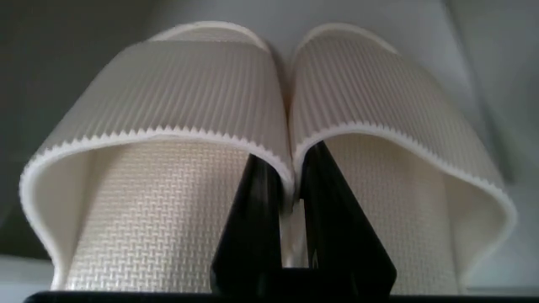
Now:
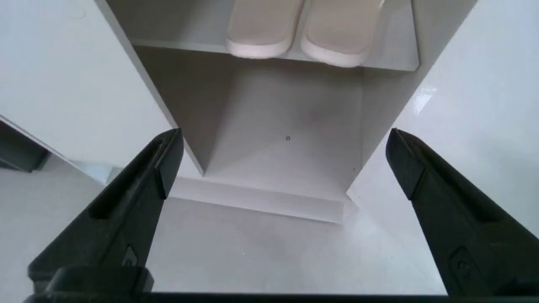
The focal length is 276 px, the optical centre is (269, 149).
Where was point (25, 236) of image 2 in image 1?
out of view
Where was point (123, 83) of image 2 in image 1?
out of view
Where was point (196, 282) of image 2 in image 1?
out of view
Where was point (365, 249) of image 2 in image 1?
out of view
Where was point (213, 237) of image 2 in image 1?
out of view
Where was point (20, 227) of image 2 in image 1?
out of view
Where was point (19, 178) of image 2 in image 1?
out of view
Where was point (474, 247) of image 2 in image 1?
on the gripper
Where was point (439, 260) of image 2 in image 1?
on the gripper
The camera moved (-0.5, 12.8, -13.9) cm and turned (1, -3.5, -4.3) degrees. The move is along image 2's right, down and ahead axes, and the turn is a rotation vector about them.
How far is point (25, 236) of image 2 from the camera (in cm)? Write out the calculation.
Same point in image 1: out of view, so can't triangulate
Estimated depth ≈ 64.2 cm
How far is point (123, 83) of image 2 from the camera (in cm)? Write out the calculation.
Same point in image 1: out of view, so can't triangulate
Estimated depth ≈ 30.1 cm
